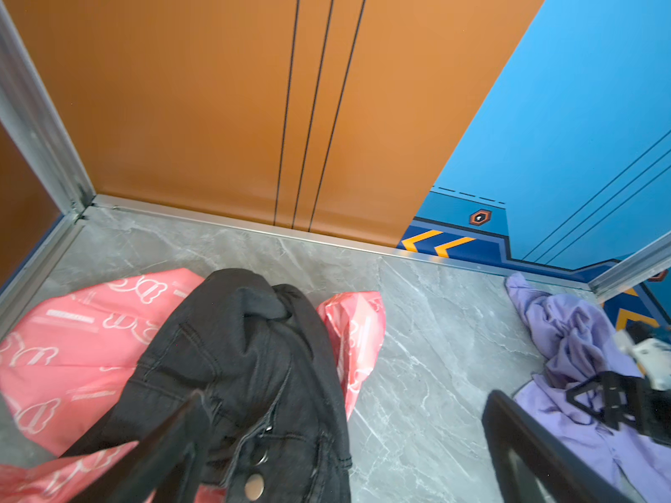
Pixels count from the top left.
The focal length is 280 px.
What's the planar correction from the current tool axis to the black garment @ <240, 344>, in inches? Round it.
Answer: Left 4 inches and down 5 inches
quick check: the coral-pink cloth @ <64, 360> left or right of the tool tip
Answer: Left
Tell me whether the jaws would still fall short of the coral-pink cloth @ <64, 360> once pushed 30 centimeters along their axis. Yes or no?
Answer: No
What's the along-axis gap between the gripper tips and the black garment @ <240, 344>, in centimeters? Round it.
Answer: 16 centimeters
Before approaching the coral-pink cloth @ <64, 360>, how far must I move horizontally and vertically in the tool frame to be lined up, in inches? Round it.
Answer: Left 12 inches and down 6 inches
